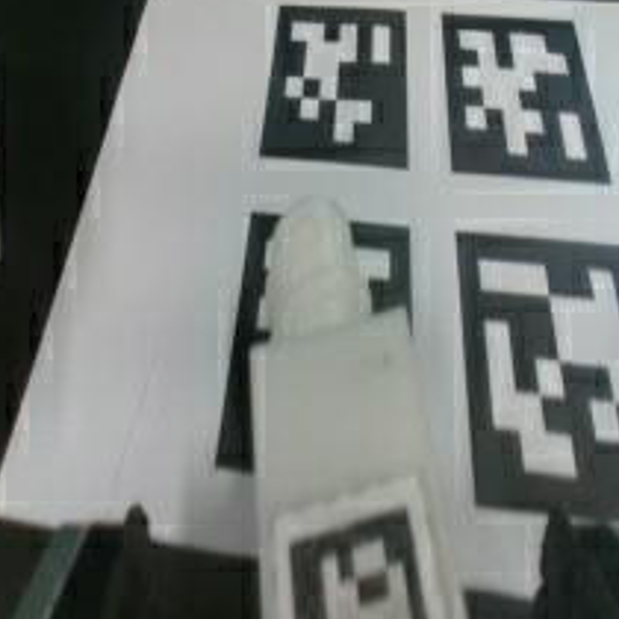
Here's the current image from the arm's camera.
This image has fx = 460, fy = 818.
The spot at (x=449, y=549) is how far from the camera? 7.2 cm.
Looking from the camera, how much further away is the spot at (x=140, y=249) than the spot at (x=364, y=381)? 5.3 cm.
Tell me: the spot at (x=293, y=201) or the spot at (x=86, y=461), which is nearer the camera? The spot at (x=86, y=461).
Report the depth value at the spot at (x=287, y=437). 8.0 cm.
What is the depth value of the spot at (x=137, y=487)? 11.0 cm.
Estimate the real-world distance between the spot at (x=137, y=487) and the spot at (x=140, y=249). 4.3 cm.
